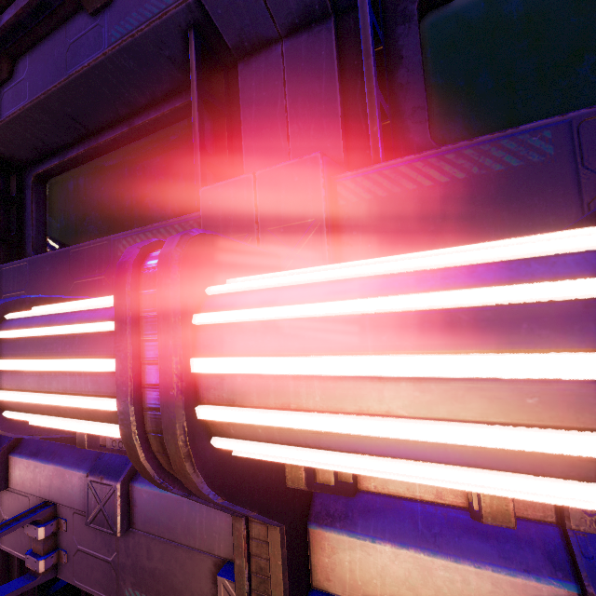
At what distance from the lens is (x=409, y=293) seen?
2.59 feet

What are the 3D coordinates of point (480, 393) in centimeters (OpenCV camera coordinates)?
(43, 22, 69)

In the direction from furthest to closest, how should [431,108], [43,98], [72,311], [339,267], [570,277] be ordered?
[43,98] > [431,108] > [72,311] > [339,267] > [570,277]

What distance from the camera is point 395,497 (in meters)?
1.69

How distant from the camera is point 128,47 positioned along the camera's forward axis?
2639 mm

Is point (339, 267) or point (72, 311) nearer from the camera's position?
point (339, 267)

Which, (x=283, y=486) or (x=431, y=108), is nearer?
(x=283, y=486)

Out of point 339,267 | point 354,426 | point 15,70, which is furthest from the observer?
point 15,70

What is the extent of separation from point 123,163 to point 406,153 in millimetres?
3322

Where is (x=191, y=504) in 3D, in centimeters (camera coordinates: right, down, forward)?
(-74, 144, 208)

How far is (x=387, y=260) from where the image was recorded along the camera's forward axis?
0.98 meters

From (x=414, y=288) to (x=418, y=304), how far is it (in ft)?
0.20

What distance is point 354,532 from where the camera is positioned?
5.34ft

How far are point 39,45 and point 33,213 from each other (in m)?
2.02

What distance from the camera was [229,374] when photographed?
985 mm

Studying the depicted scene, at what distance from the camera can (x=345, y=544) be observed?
5.35 feet

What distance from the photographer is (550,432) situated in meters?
0.64

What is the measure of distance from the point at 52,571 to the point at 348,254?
380 cm

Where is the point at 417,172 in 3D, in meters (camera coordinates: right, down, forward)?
(0.63, -0.66, 1.56)

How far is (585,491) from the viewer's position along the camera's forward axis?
0.66 metres

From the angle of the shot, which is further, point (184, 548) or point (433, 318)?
point (184, 548)

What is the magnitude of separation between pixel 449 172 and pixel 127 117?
3525 millimetres

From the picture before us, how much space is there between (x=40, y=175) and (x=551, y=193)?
564cm
